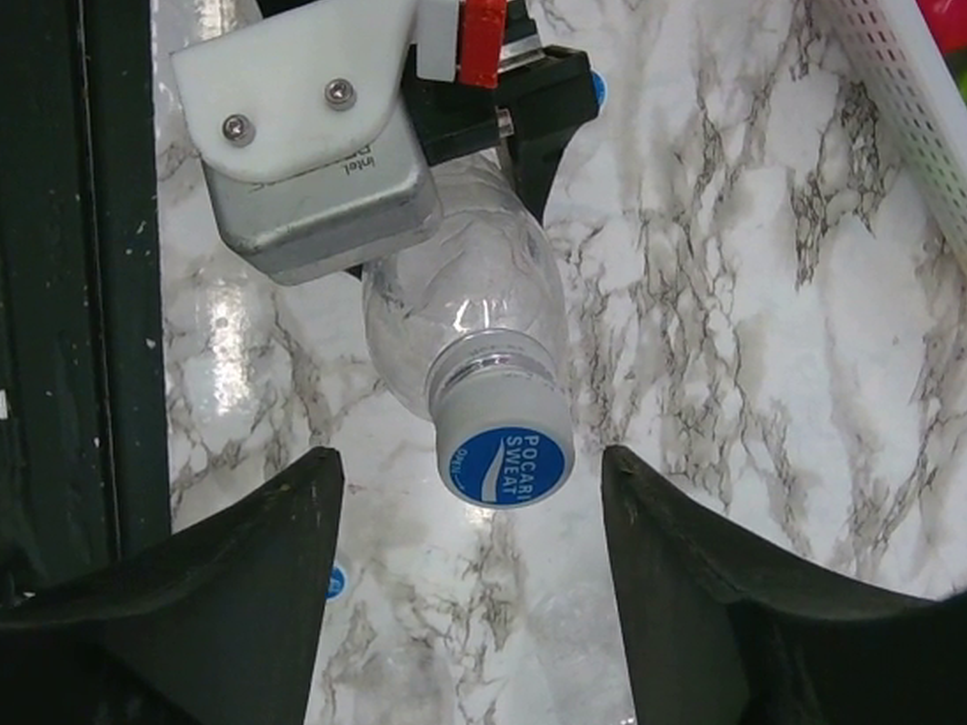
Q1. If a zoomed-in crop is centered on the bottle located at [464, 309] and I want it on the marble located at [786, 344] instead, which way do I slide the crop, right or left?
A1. right

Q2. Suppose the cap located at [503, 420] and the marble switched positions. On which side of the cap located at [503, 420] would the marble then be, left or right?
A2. left

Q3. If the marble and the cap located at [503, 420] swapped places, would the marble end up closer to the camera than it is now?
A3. yes

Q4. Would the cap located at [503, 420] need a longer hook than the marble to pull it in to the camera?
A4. no

